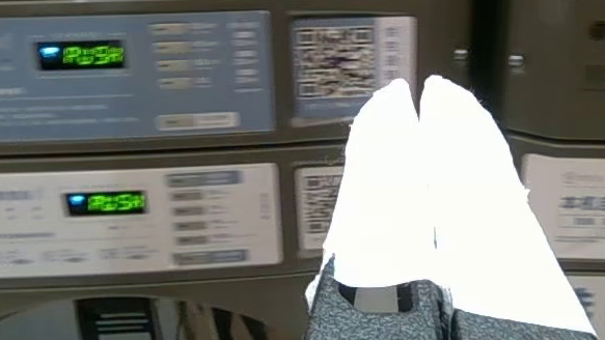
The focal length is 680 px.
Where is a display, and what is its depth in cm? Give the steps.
Pixel: (61, 55)
Endpoints: (38, 56), (125, 54)
Size in pixels = sqrt((125 - 38)**2 + (56 - 54)**2) = 87 px
Actual size ~ 6.7 cm
Distance = focal length * actual size / size in pixels = 680 * 6.7 / 87 = 52.4 cm
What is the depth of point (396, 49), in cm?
55.4
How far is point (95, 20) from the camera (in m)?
0.52
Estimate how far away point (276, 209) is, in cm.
59.7
